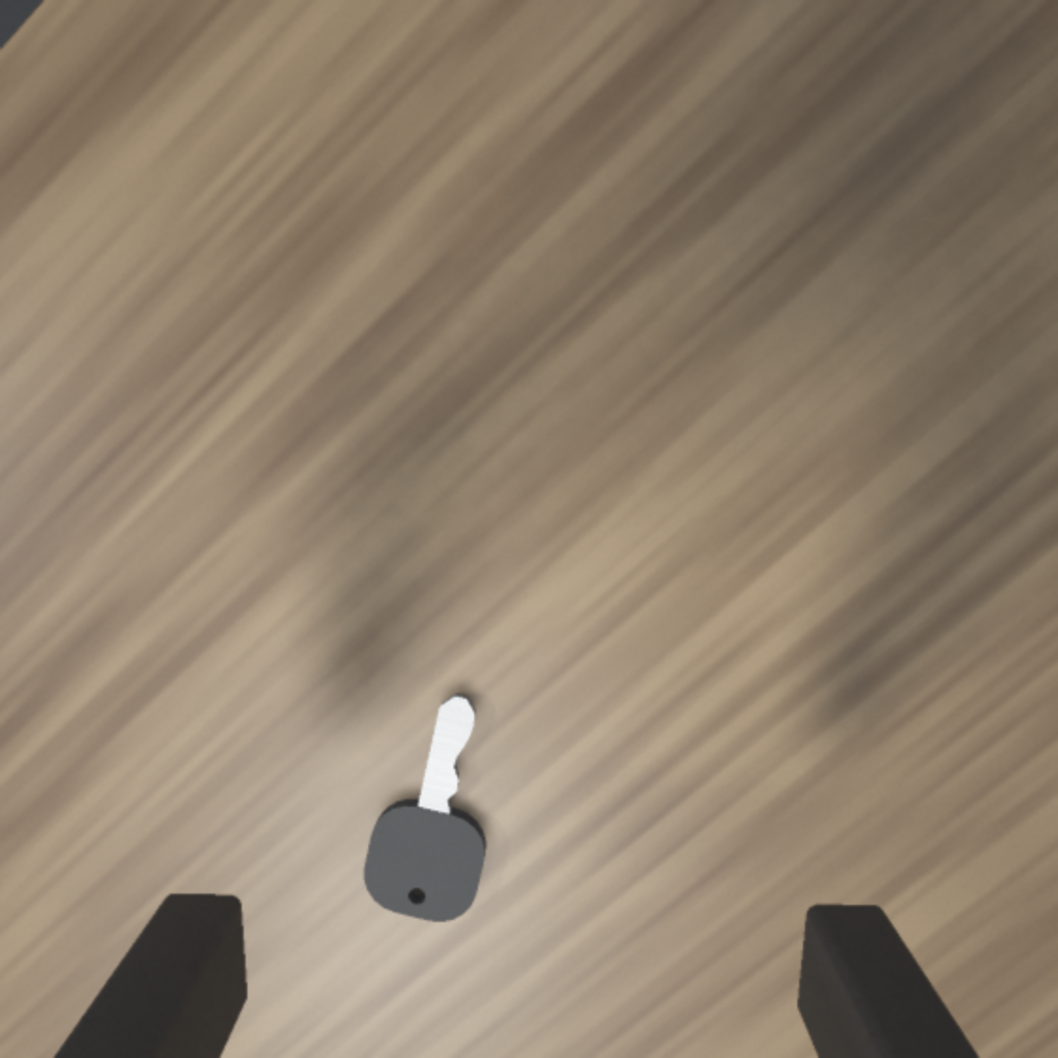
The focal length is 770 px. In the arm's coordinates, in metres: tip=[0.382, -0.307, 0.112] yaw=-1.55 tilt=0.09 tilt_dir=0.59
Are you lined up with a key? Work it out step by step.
Key: pixel (429, 836)
Where the gripper would land: (535, 812)
Gap right in the picture ≈ -0.023 m
Gap up in the picture ≈ -0.005 m
Picture right, in the arm's axes = (cos(yaw), sin(yaw)) = (cos(-1.55), sin(-1.55)) = (0.021, -1.000)
Picture up, in the arm's axes = (-sin(yaw), cos(yaw)) = (1.000, 0.021)
Move = gap right · picture right + gap up · picture up = -0.023 · (0.021, -1.000) + (-0.005) · (1.000, 0.021) = (-0.005, 0.023) m
New position = tip + move = (0.382, -0.307) + (-0.005, 0.023) = (0.377, -0.284) m
Distance to move = √((-0.005)² + 0.023²) = 0.024 m
Lined up (within 0.02 m)? 0.024 ≥ 0.02, so no
